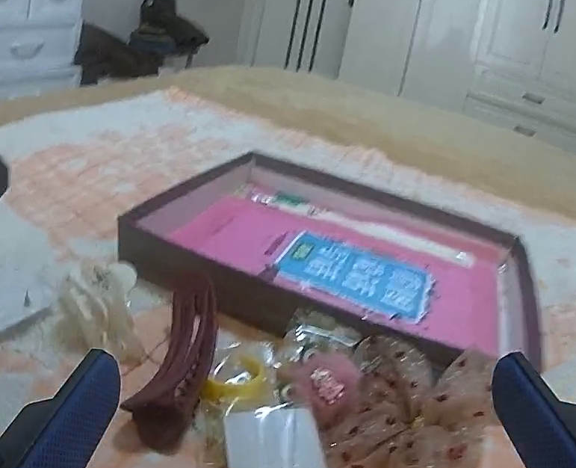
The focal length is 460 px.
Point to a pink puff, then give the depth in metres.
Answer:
(323, 385), 0.213 metres

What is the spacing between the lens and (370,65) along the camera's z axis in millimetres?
2635

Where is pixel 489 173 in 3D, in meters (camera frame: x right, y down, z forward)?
(0.389, -0.116, 0.823)

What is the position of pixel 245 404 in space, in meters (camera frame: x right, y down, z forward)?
(-0.021, 0.081, 0.210)

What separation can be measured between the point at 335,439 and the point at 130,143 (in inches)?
18.56

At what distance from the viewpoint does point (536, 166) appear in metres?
1.033

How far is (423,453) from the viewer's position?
17.9 centimetres

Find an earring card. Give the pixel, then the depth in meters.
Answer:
(1, 310), 0.227 meters

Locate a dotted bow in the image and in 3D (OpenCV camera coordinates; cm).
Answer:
(416,433), at (6.0, 9.5, 19.8)

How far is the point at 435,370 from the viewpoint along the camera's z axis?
0.250m

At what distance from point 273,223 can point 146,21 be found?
2315 mm

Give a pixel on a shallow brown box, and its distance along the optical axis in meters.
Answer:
(187, 211), 0.406 meters

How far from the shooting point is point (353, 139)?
2.619ft

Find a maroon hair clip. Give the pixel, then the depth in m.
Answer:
[181, 359], 0.223 m

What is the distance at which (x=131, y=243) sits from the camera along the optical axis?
31.3 cm

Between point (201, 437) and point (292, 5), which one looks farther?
point (292, 5)

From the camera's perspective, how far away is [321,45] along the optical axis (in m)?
3.184

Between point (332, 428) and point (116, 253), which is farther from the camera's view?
point (116, 253)

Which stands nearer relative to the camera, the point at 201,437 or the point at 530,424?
the point at 530,424

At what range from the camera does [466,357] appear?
0.697ft

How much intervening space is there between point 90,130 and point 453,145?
789mm

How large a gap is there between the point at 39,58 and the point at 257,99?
3.220 feet
